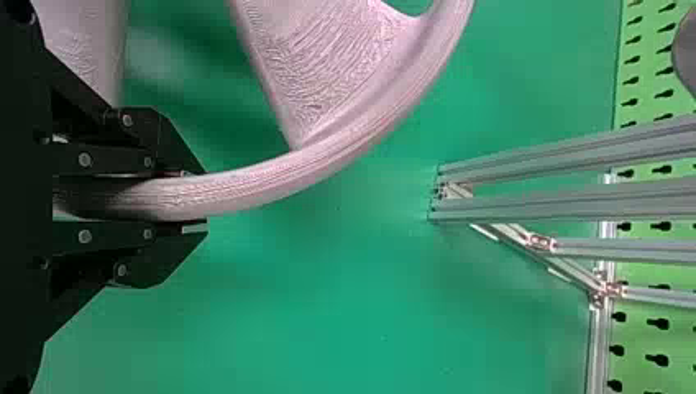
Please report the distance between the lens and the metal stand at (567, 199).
259 millimeters
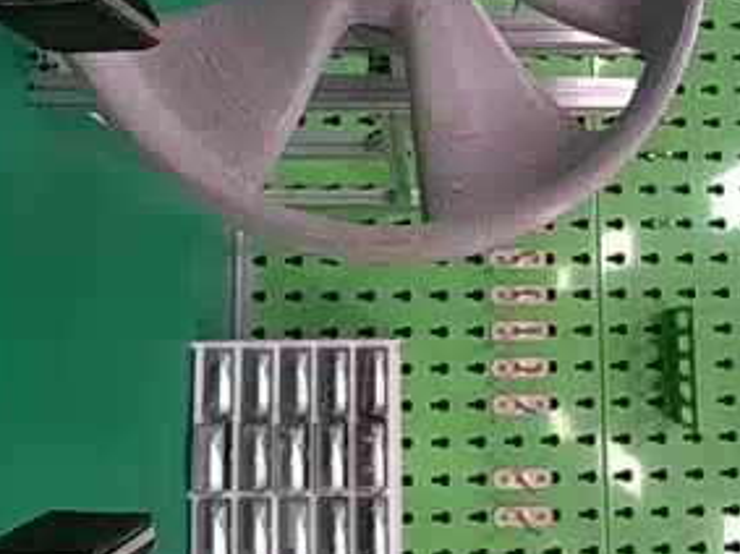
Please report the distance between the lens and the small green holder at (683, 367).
692 millimeters
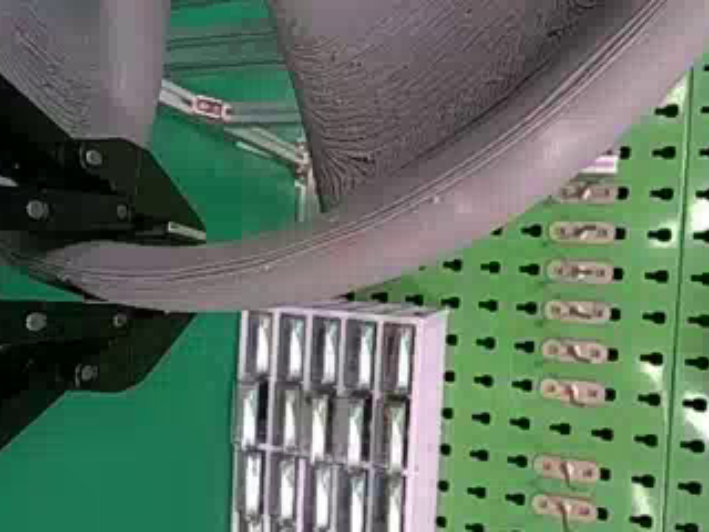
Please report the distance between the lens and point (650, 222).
540 millimeters
